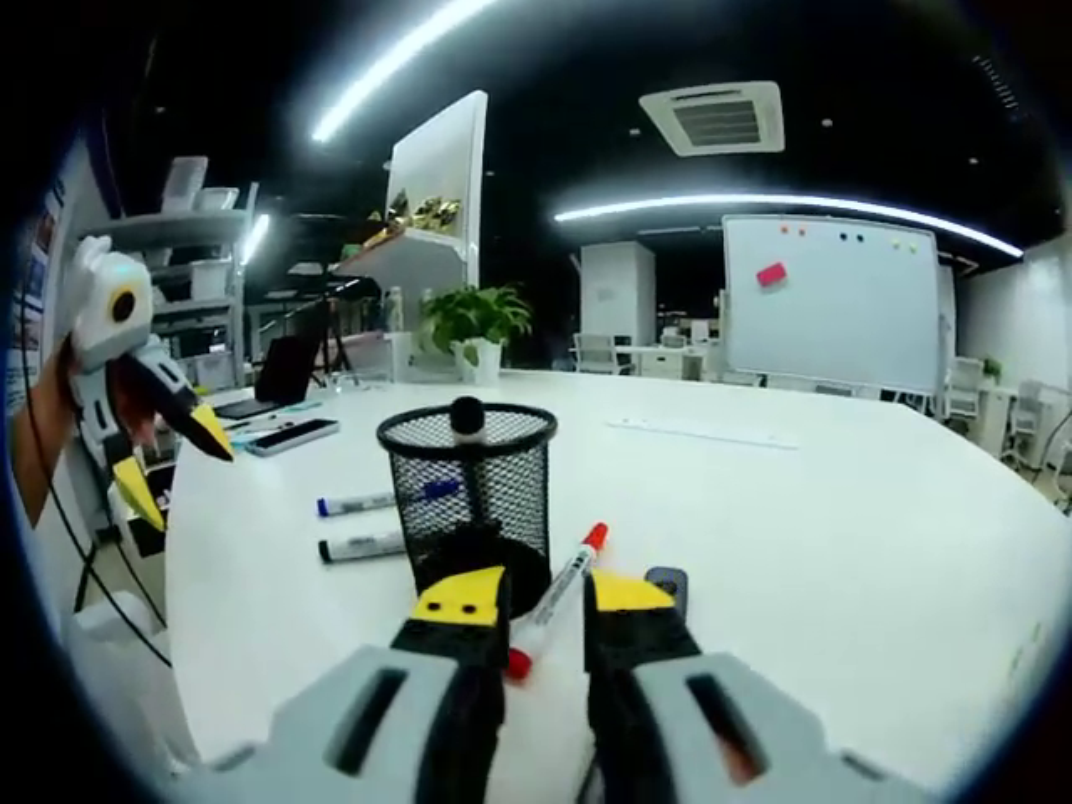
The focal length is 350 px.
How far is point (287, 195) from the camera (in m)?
2.68
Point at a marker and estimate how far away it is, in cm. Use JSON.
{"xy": [526, 645], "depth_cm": 12.4}
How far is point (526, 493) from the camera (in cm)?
14.8
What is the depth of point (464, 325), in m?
0.99
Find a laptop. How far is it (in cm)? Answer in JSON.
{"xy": [280, 386], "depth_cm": 80.0}
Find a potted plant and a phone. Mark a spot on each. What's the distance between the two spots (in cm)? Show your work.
Potted plant: at (471, 322), depth ≈ 97.5 cm
Phone: at (277, 443), depth ≈ 39.2 cm
Difference across the image ≈ 33.1 cm
Depth difference = 97.5 - 39.2 = 58.3 cm
Straight-line distance = sqrt(difference across the image^2 + depth difference^2) = sqrt(33.1^2 + 58.3^2) = 67.0 cm
